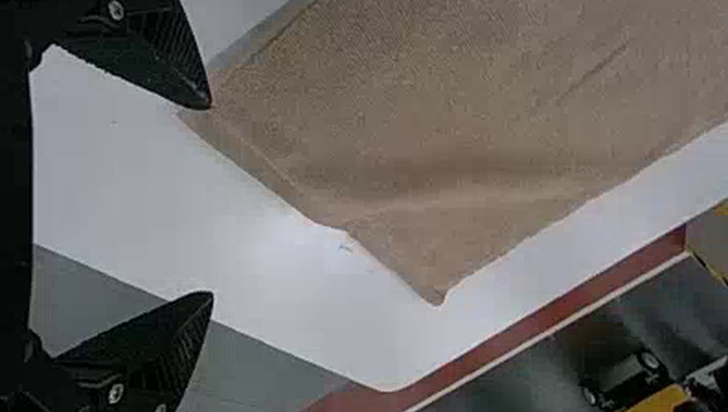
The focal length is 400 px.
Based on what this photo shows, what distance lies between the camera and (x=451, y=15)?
0.24 meters

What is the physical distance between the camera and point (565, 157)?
0.35m

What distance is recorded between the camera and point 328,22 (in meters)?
0.23

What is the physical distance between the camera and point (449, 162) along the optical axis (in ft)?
1.05

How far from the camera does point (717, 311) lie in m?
3.64

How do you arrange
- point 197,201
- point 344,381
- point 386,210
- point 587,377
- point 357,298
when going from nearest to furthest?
point 197,201, point 386,210, point 357,298, point 344,381, point 587,377

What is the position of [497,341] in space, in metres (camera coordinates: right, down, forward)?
(0.875, 0.886, 2.621)

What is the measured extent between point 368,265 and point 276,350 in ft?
5.64

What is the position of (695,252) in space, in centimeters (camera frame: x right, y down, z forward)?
(201.8, 28.5, 239.8)

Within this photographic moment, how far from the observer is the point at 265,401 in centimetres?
224.6

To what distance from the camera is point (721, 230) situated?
200.8 centimetres

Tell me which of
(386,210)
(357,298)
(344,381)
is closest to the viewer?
(386,210)

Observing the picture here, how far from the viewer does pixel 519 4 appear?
0.828 feet

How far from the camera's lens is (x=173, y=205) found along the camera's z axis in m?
0.28

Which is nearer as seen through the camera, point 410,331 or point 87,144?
point 87,144

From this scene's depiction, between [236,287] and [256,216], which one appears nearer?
[256,216]

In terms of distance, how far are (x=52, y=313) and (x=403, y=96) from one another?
5.324 feet

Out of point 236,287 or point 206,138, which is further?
point 236,287

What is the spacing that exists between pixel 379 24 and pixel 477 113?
0.347 ft

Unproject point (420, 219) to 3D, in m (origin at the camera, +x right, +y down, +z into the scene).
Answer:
(0.050, 0.012, 0.353)

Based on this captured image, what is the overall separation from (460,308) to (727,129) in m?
0.34

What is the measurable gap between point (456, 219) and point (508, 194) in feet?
0.17

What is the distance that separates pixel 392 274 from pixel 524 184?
15.1 cm
